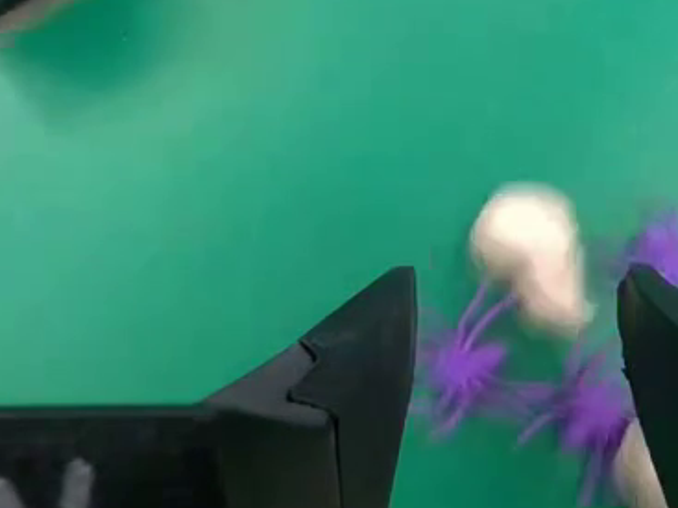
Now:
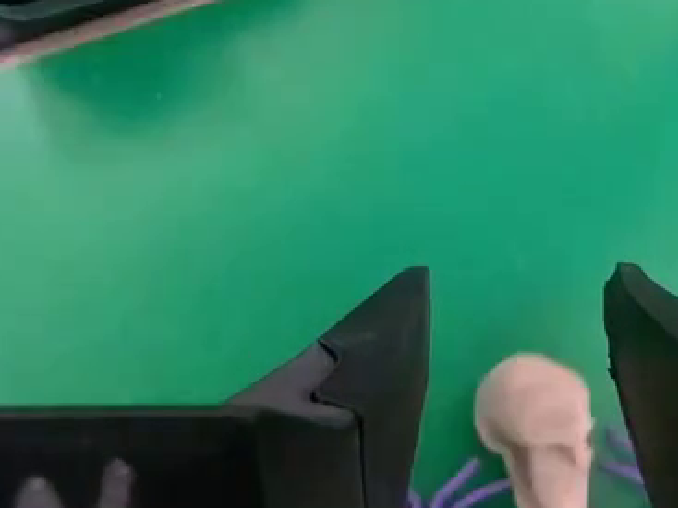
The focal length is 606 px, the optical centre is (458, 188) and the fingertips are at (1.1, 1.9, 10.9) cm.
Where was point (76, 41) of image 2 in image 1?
[28, 18]
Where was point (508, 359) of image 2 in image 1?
[498, 192]
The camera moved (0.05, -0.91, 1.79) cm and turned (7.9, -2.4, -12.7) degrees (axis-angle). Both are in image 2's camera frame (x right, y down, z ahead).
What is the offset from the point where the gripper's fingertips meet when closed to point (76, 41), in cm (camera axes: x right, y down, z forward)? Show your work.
Same point in image 1: (28, 18)
Lens distortion: small
Corrected for the turn = (28, 18) rotated by (-7.9, 2.4, 12.7) degrees = (115, 27)
Shift in x = 115 - 76 = 39 px
Pixels from centre = 115 - 458 = -343 px
Depth = (focal length × move right - pixels from centre × move ahead) / shift = (606 × 0.05 - (-343) × 1.79) / 39 = (30.3 - (-613.97)) / 39 = 644.27 / 39 = 16.5 cm
Right of the camera = (x - centre x) × depth / focal length = (76 - 458) × 16.5 / 606 = -10.4 cm
Down from the camera = (y - centre y) × depth / focal length = (41 - 188) × 16.5 / 606 = -4.0 cm
From the fingertips = (right, down, depth) - fingertips = (-10.4, -4.0, 16.5) - (1.1, 1.9, 10.9) = (-11.5, -5.9, 5.6) cm
Between the fingers? no
